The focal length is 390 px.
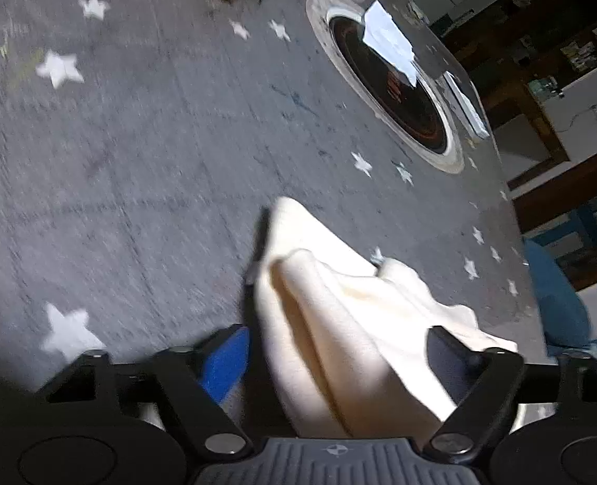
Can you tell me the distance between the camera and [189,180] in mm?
189

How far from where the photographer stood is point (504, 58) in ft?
6.513

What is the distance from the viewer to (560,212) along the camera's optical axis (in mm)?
2300

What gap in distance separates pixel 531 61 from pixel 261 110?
3.853 m

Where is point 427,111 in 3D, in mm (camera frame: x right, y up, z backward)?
(187, 195, -528)

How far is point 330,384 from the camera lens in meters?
0.149

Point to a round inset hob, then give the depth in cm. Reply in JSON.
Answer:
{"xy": [389, 95], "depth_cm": 44.7}

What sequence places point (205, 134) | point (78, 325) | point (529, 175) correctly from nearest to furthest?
point (78, 325), point (205, 134), point (529, 175)

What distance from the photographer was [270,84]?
27.3cm

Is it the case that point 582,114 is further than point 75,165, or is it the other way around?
point 582,114

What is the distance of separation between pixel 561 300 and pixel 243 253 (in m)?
1.419

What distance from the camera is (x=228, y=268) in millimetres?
183

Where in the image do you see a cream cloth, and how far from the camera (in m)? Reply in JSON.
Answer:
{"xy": [337, 331], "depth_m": 0.152}

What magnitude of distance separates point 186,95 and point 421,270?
0.218 meters

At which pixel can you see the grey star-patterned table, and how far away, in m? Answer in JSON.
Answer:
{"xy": [128, 158], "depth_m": 0.169}

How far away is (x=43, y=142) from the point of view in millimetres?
141

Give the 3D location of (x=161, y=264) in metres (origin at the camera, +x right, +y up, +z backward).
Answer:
(-0.059, -0.010, -0.160)

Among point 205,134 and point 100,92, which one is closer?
point 100,92

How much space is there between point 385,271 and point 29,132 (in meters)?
0.216

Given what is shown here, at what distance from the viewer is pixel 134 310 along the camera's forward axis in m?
0.143
